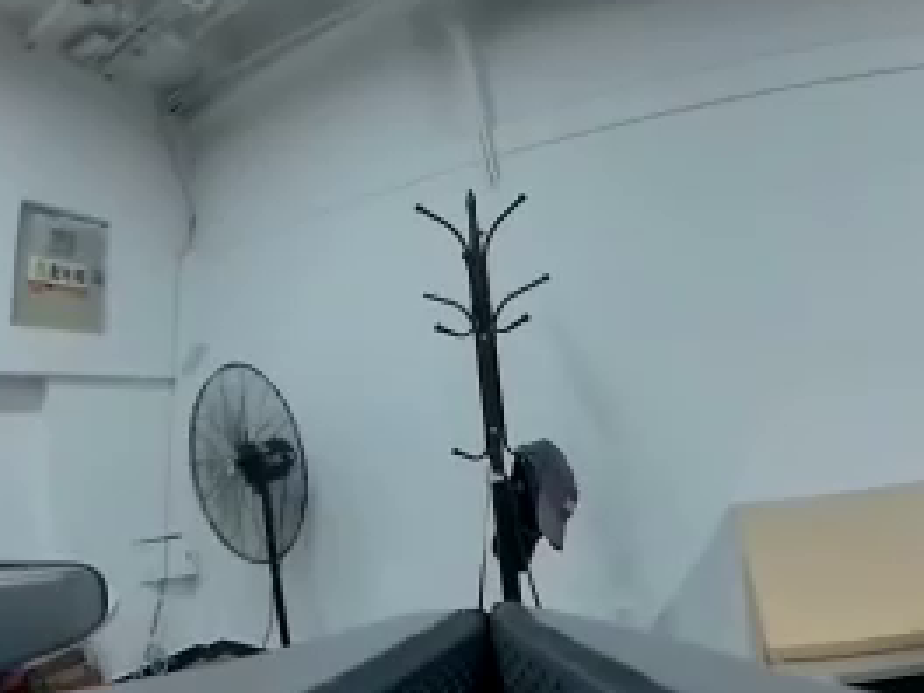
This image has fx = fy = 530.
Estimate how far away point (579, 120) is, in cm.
217.7
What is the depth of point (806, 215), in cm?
178.1
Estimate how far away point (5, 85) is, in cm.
209.0
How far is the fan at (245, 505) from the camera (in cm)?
231.2
